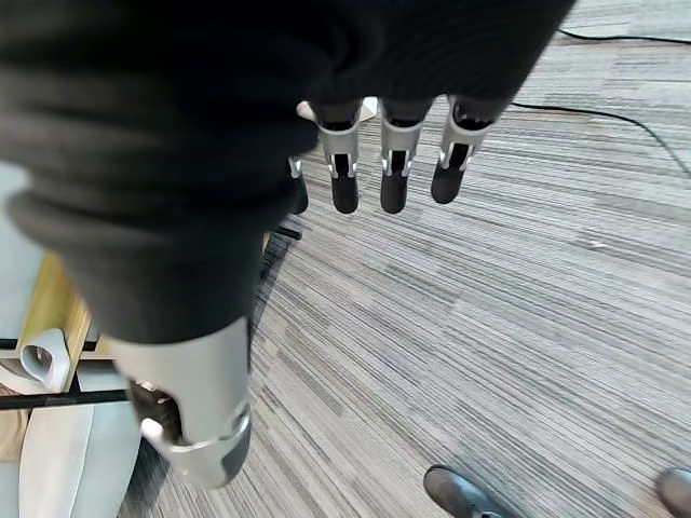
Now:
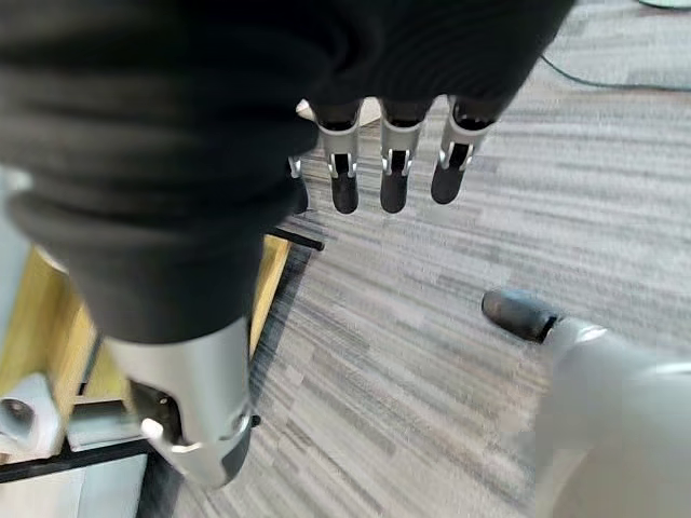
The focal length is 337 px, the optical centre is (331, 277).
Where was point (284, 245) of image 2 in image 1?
hidden
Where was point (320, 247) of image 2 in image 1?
[298, 237]
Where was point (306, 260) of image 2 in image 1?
[286, 248]
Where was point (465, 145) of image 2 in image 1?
on the gripper
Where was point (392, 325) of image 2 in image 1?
[348, 306]
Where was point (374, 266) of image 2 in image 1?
[338, 254]
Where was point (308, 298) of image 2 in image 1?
[286, 281]
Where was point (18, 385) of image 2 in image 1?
[41, 336]
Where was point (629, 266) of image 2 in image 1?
[530, 259]
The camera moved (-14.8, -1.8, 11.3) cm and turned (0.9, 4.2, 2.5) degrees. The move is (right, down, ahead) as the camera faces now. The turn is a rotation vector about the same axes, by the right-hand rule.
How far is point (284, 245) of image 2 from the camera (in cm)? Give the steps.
Same point in image 1: hidden, so can't triangulate
Depth ≈ 85.4 cm
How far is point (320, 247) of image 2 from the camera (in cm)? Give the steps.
Same point in image 1: (298, 237)
Lens distortion: small
Without the rotation = (298, 237) rotated by (-0.9, -4.2, -2.5) degrees = (271, 244)
Parallax in x = 271 − 320 = -49 px
Pixels from centre = 271 − 331 = -60 px
Depth = (focal length × move right − pixels from centre × move ahead) ÷ parallax = (337 × (-14.8) − (-60) × 11.3) ÷ (-49) = (-4987.6 − (-678)) ÷ (-49) = -4309.6 ÷ (-49) = 88.0 cm
